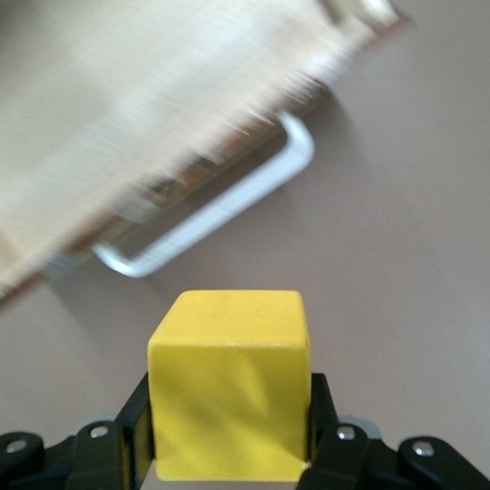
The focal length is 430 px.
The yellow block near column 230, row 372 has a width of 0.048 m.
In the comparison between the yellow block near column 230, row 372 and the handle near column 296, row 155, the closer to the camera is the yellow block.
